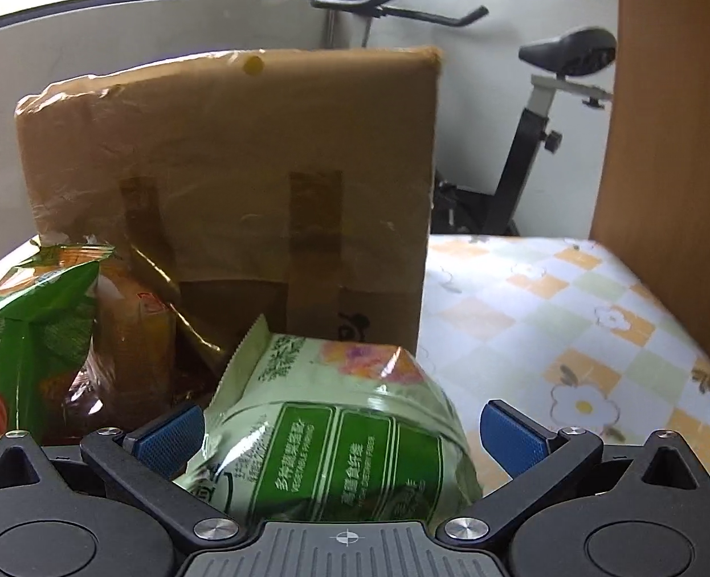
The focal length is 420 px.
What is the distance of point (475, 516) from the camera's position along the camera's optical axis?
6.0cm

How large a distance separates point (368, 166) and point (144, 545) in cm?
21.1

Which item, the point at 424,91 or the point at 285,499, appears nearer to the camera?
the point at 285,499

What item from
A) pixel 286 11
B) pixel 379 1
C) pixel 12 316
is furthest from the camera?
pixel 286 11

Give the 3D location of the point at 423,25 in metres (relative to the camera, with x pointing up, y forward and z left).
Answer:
(0.945, 1.316, -0.249)

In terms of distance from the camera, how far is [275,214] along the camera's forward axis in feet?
0.803

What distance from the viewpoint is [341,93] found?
0.205 metres

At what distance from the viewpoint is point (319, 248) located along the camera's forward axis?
0.252 meters

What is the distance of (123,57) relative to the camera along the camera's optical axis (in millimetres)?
1024

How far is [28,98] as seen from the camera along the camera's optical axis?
225mm

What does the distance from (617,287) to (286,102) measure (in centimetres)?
43.3

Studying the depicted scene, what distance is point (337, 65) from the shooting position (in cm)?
19.7

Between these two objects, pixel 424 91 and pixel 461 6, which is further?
pixel 461 6

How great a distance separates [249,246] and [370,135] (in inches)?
3.89

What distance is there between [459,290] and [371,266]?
0.207 metres

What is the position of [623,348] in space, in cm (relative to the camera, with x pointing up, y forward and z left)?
(-5.4, 34.5, -25.3)

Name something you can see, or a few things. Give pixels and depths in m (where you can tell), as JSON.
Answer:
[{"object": "box", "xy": [239, 154], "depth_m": 0.228}, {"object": "pale green bag", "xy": [334, 431]}, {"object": "wooden panel", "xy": [704, 135]}, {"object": "exercise bike", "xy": [545, 95], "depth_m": 0.876}]

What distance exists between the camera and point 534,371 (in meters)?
0.325
